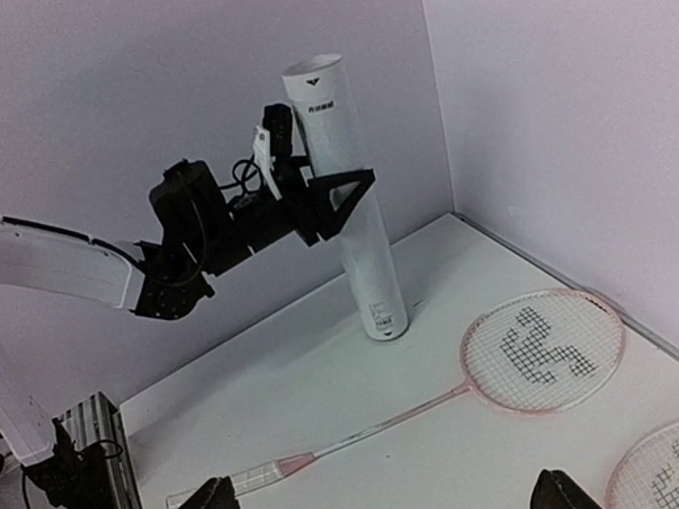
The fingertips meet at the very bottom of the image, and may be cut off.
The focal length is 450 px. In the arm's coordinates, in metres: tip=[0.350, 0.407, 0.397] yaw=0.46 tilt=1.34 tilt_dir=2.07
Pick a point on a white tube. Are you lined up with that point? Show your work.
White tube: at (315, 81)
Spot straight below the gripper: below the image
Error right in the image ≈ -0.064 m
Error up in the image ≈ 0.400 m
Image right, in the arm's axes = (cos(yaw), sin(yaw)) = (cos(0.46), sin(0.46)) = (0.896, 0.444)
Image up, in the arm's axes = (-sin(yaw), cos(yaw)) = (-0.444, 0.896)
Move = error right · image right + error up · image up = -0.064 · (0.896, 0.444) + 0.400 · (-0.444, 0.896) = (-0.235, 0.330) m
Target = tip + move = (0.350, 0.407) + (-0.235, 0.330) = (0.115, 0.737) m
Distance to move = √((-0.235)² + 0.330²) = 0.405 m
Lined up (within 0.02 m)? 0.405 ≥ 0.02, so no
